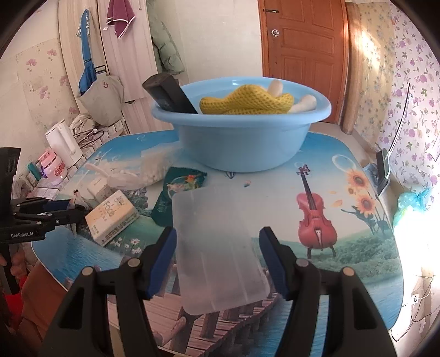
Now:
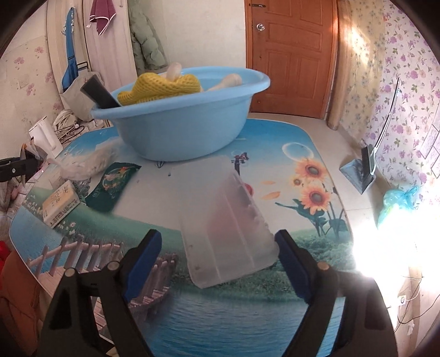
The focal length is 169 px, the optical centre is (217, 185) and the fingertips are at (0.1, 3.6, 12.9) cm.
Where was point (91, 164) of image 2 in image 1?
[148, 173]
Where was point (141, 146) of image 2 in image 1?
[210, 156]
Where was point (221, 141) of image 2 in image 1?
[290, 155]
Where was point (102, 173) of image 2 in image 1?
[162, 182]
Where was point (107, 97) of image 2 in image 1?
[182, 101]
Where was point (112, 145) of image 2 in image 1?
[167, 152]
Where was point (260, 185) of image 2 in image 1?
[327, 195]
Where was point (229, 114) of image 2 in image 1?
[299, 132]
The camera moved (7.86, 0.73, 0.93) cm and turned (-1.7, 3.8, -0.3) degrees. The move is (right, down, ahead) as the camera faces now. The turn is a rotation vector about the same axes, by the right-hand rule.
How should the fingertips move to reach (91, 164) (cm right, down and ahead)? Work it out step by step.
Match in image 1: (148, 173)
Lens distortion: too large to triangulate
Depth by eye ≈ 20.0 cm
Right of the camera ≈ -19.0 cm
Down from the camera ≈ -3.1 cm
Offset = (right, down, depth) - fingertips = (-19.0, -3.1, 20.0) - (0.1, 3.6, 12.9) = (-19.1, -6.7, 7.1) cm
Would the fingertips close on that exact spot? no
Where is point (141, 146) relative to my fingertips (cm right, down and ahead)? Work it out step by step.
Match in image 1: (210, 156)
Lens distortion: too large to triangulate
Depth by eye ≈ 18.6 cm
Right of the camera ≈ -9.3 cm
Down from the camera ≈ -4.7 cm
Offset = (right, down, depth) - fingertips = (-9.3, -4.7, 18.6) - (0.1, 3.6, 12.9) = (-9.4, -8.3, 5.7) cm
Would the fingertips close on that exact spot? no
